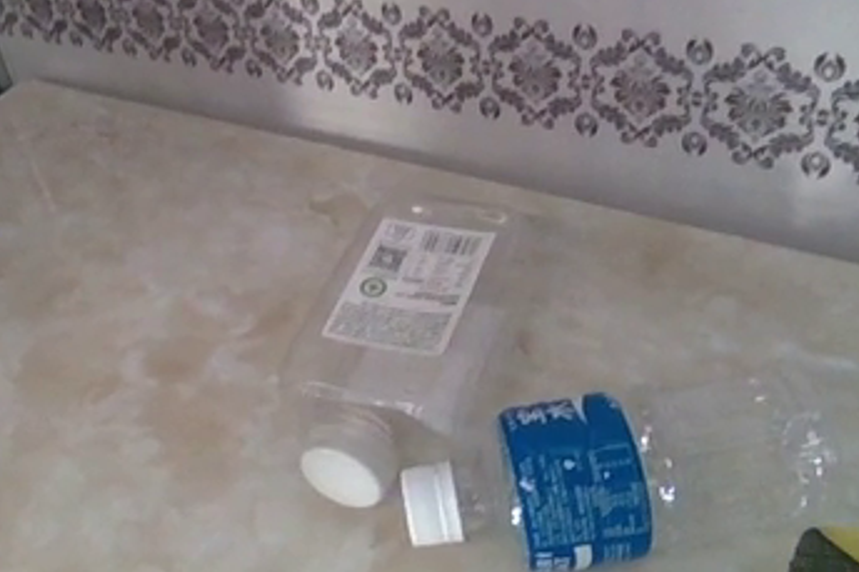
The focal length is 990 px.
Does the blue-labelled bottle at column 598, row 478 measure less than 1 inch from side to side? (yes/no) no
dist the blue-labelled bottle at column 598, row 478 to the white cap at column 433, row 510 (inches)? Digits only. 2.5
